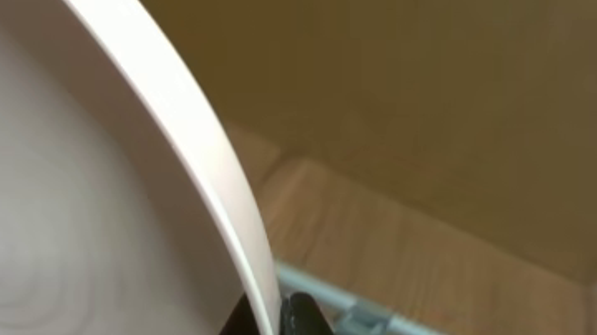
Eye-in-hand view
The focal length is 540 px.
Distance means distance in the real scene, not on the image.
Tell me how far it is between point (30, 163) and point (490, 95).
44.5 cm
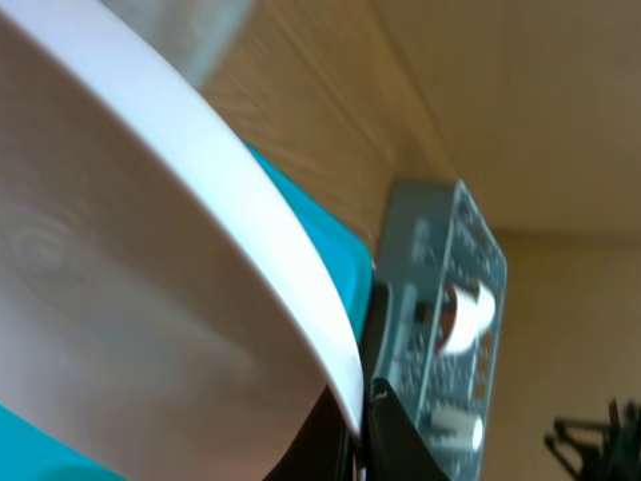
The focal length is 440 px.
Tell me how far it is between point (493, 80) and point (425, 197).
21.7 cm
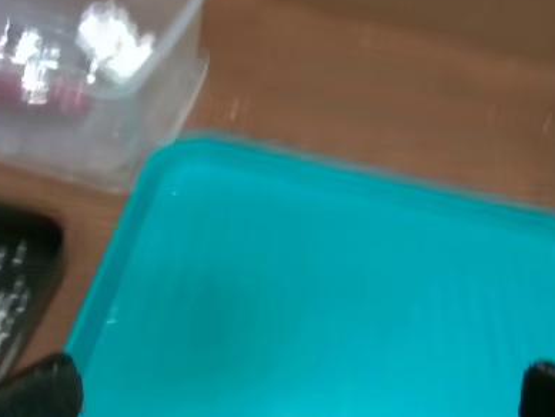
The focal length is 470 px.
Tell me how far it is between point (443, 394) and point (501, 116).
35.5 cm
